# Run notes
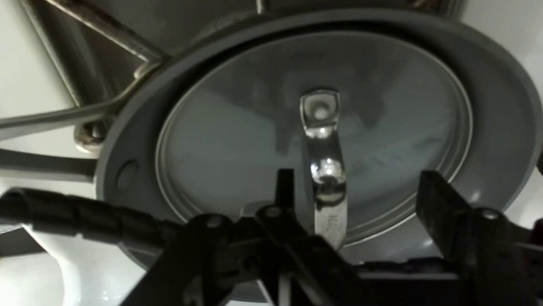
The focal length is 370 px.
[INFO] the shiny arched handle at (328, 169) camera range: 0.144 m
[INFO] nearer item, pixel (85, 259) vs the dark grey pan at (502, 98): the dark grey pan at (502, 98)
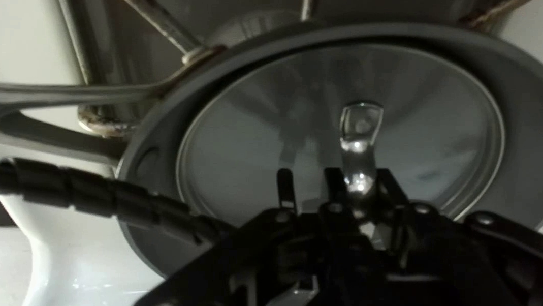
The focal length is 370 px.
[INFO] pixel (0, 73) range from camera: 0.207 m
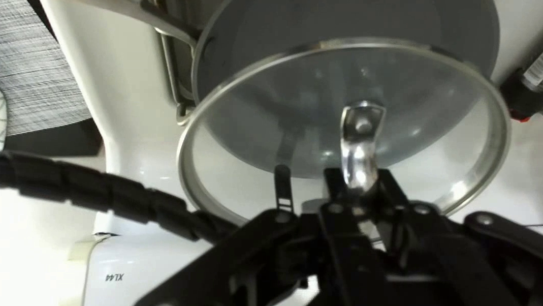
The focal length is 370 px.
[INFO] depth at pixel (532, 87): 0.320 m
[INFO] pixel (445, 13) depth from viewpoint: 0.225 m
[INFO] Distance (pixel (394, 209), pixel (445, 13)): 0.156 m
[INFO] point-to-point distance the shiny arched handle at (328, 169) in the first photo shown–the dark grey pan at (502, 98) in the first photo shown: 0.078 m
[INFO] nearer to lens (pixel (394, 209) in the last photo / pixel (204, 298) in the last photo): pixel (204, 298) in the last photo
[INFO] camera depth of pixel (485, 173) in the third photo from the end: 0.185 m
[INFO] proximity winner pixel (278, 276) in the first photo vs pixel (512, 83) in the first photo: pixel (278, 276) in the first photo
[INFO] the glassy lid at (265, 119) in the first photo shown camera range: 0.161 m
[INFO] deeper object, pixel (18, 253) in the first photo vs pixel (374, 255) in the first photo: pixel (18, 253) in the first photo
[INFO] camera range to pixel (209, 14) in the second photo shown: 0.194 m
